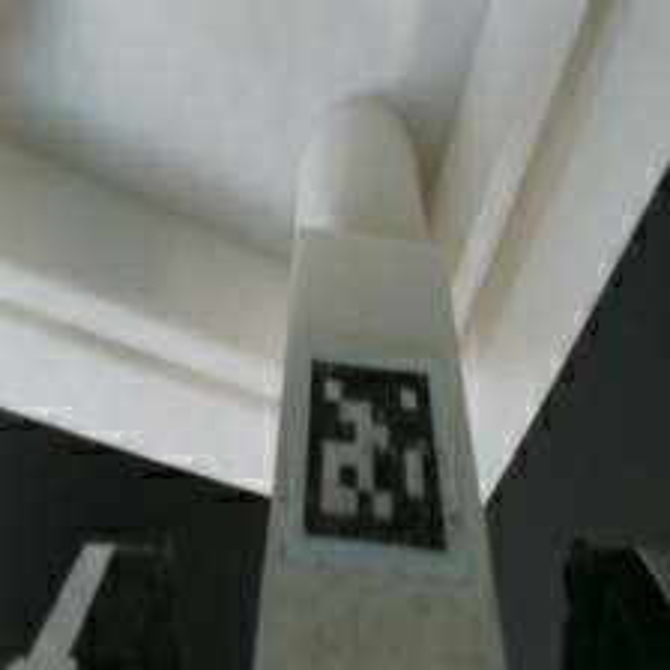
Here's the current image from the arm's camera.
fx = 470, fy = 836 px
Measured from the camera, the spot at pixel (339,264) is 9 centimeters away.
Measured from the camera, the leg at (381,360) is 8 centimeters away.
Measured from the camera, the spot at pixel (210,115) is 12 centimeters away.
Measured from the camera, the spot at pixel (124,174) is 13 centimeters away.
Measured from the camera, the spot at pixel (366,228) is 10 centimeters away.
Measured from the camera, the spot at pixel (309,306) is 9 centimeters away.
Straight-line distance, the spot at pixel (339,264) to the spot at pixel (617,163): 6 centimeters.
